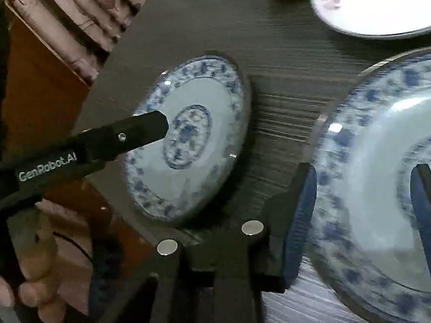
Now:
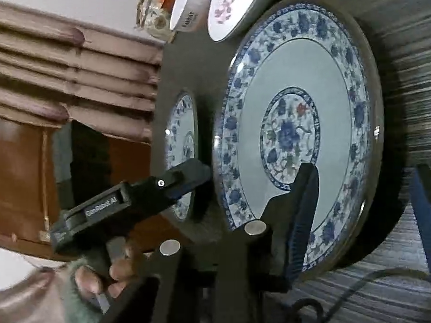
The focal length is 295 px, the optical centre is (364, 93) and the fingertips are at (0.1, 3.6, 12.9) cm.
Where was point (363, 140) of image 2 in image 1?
out of view
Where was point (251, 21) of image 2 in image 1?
[413, 40]
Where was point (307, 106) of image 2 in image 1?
out of view
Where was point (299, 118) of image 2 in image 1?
out of view
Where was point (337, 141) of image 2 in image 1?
out of view
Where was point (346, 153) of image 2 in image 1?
out of view
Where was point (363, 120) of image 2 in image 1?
out of view
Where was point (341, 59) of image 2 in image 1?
out of view
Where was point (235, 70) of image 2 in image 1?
[374, 79]
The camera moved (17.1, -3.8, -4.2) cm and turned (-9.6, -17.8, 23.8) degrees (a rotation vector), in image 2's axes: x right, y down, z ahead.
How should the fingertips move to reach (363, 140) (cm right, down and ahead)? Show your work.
In image 1: out of view, so can't triangulate
Depth ~ 13.7 cm
Right of the camera = (x - centre x) * depth / focal length = (363 - 364) * 13.7 / 295 = 0.0 cm
Down from the camera = (y - centre y) * depth / focal length = (140 - 93) * 13.7 / 295 = 2.2 cm
Offset = (right, down, depth) - fingertips = (0.0, 2.2, 13.7) - (0.1, 3.6, 12.9) = (-0.1, -1.4, 0.8) cm
Between the fingers? maybe
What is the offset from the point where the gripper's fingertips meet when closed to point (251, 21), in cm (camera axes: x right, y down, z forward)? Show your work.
In image 1: (413, 40)
Lens distortion: large, but it has little effect on this depth
Corrected for the turn = (413, 40) rotated by (9.6, 17.8, -23.8) degrees = (476, -59)
Disparity in x = 476 - 251 = 225 px
Pixels from centre = 476 - 364 = 112 px
Depth = (focal length * move right - pixels from centre * move ahead) / disparity = (295 * 17.1 - 112 * (-4.2)) / 225 = (5044.5 - (-470.4)) / 225 = 5514.9 / 225 = 24.5 cm
Right of the camera ~ -10.2 cm
Down from the camera ~ -6.5 cm
Offset = (right, down, depth) - fingertips = (-10.2, -6.5, 24.5) - (0.1, 3.6, 12.9) = (-10.3, -10.1, 11.6) cm
Between the fingers? no
